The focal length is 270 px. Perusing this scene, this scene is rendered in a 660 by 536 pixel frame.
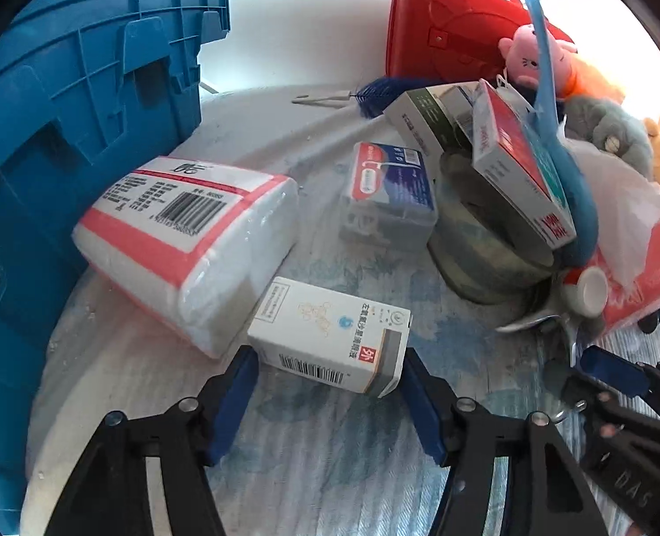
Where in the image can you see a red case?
(449, 32)

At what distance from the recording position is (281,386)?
11.3cm

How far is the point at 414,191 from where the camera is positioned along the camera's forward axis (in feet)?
0.512

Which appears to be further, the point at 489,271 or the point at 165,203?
the point at 489,271

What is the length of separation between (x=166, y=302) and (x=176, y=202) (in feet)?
0.161

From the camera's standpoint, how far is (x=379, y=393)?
105 millimetres

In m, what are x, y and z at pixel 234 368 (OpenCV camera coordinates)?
(-0.036, 0.038, 0.093)

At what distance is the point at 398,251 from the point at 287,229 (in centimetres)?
6.9

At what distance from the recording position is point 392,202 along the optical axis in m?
0.149

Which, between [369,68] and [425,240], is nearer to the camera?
[425,240]

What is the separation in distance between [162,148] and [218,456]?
28.7cm

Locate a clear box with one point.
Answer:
[389,191]

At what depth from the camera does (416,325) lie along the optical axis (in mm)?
134

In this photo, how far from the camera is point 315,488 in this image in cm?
8.4

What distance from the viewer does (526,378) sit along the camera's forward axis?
11.2cm

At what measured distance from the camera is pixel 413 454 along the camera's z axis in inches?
3.68

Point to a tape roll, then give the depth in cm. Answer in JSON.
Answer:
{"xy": [489, 248], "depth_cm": 12.8}

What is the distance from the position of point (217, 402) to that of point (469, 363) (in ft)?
0.385

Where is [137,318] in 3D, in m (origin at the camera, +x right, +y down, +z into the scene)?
(-0.113, 0.028, 0.129)

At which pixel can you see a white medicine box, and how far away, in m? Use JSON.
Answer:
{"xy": [330, 332], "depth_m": 0.099}

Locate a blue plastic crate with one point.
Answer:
(60, 160)

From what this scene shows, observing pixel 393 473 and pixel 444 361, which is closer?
pixel 393 473
